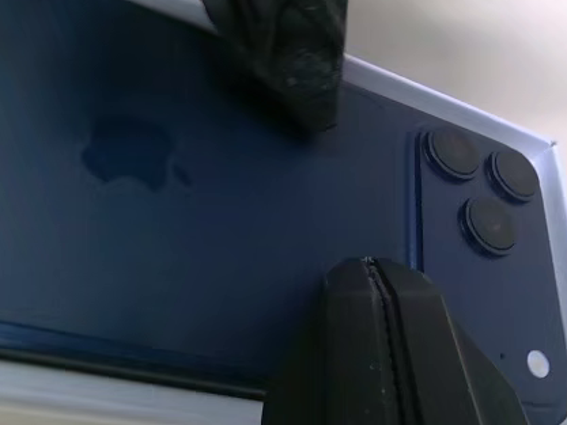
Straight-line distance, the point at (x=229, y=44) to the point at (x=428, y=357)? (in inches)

About 2.9 inches apart.

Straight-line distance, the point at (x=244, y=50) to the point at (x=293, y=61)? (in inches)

About 0.4 inches apart.

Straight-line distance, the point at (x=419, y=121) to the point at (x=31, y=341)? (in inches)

About 3.8 inches apart.

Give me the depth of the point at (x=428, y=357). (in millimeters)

The depth is 63 millimeters.

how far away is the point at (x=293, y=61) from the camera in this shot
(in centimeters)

I'd estimate 10.2 centimeters.

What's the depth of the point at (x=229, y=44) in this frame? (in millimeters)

I'd say 109 millimeters.

